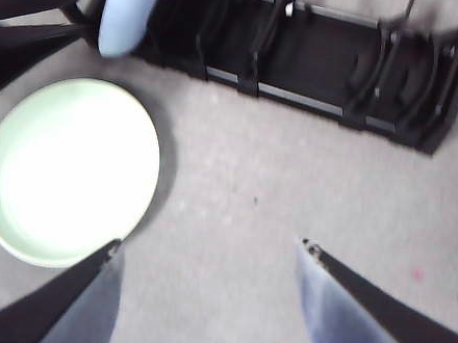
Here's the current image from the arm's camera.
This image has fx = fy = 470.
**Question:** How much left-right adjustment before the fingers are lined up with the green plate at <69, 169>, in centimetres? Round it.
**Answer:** 16 centimetres to the left

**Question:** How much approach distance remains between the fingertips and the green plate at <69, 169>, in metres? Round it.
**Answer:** approx. 0.38 metres

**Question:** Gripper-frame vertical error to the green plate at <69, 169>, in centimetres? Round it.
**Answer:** 13 centimetres down

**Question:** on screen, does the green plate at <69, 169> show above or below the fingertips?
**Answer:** above

